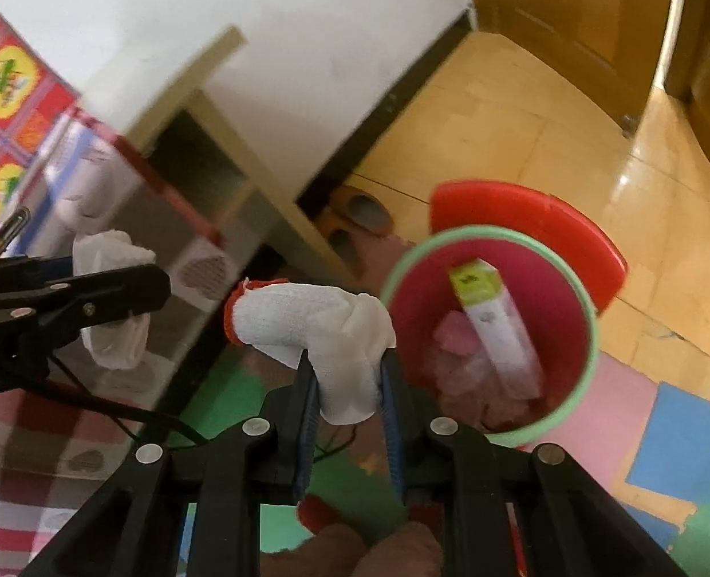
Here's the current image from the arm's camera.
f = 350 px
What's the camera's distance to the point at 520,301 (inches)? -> 17.4 inches.
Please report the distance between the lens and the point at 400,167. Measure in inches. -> 41.9 inches.
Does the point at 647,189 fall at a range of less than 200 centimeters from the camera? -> Yes.
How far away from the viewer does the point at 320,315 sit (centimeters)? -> 11.4 centimeters.
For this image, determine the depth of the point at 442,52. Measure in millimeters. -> 1153 millimeters.
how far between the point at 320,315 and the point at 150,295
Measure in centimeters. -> 6.8 centimeters.
